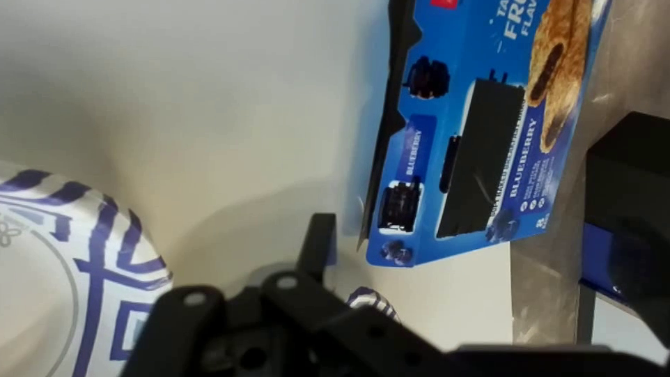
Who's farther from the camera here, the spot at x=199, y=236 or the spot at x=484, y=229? spot at x=484, y=229
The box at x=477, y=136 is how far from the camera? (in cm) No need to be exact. 26
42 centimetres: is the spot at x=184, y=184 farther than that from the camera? no
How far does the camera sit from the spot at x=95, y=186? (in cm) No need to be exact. 20
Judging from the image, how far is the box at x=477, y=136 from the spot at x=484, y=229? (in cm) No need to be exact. 7
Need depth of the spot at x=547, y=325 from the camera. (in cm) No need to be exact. 219
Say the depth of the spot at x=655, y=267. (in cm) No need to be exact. 13
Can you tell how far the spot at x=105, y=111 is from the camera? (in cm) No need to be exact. 20
